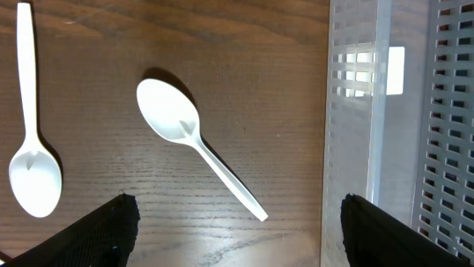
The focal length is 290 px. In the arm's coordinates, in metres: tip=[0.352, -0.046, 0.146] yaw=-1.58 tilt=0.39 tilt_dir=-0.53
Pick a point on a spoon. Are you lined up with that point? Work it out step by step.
Spoon: pixel (168, 111)
Spot straight below the gripper: (199, 127)
Error right in the picture ≈ -0.025 m
Error up in the picture ≈ 0.014 m
Picture right, in the arm's axes = (cos(yaw), sin(yaw)) = (cos(-1.58), sin(-1.58)) = (-0.009, -1.000)
Picture up, in the arm's axes = (-sin(yaw), cos(yaw)) = (1.000, -0.009)
Move = error right × picture right + error up × picture up = -0.025 × (-0.009, -1.000) + 0.014 × (1.000, -0.009) = (0.014, 0.025) m
Target = tip + move = (0.352, -0.046) + (0.014, 0.025) = (0.366, -0.021) m
Length of the move = √(0.014² + 0.025²) = 0.029 m
Lined up (within 0.02 m)? 0.029 ≥ 0.02, so no
